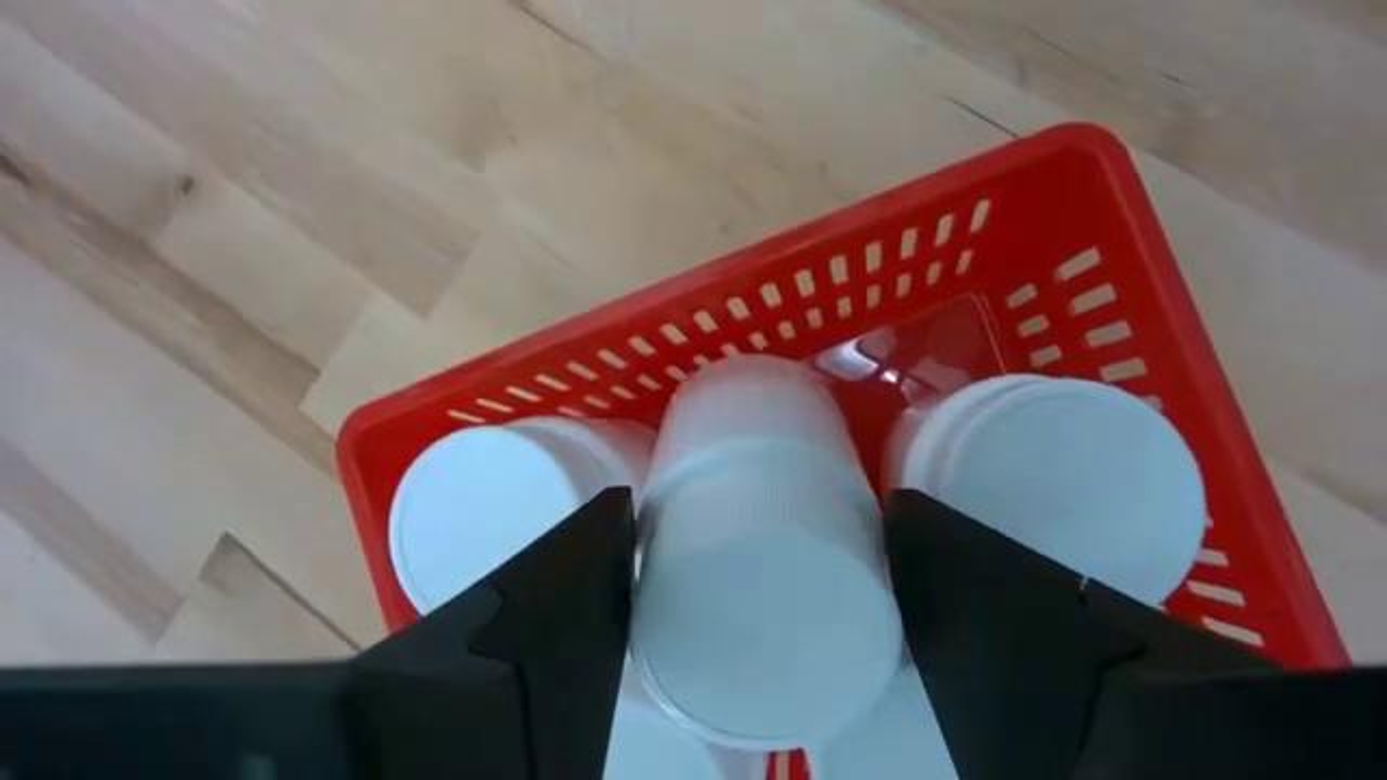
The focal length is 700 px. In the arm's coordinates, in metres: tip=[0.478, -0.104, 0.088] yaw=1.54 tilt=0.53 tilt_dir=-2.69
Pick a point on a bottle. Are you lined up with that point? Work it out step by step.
Bottle: at (763, 568)
Where the gripper would land: (764, 519)
Error right in the image: about 0.004 m
Error up in the image: about -0.005 m
Image right, in the arm's axes = (cos(yaw), sin(yaw)) = (cos(1.54), sin(1.54)) = (0.031, 1.000)
Image up, in the arm's axes = (-sin(yaw), cos(yaw)) = (-1.000, 0.031)
Move = error right * image right + error up * image up = 0.004 * (0.031, 1.000) + (-0.005) * (-1.000, 0.031) = (0.005, 0.004) m
Goal = tip + move = (0.478, -0.104) + (0.005, 0.004) = (0.483, -0.100) m
Distance to move = sqrt(0.005^2 + 0.004^2) = 0.006 m
Lined up (within 0.02 m)? 0.006 < 0.02, so yes
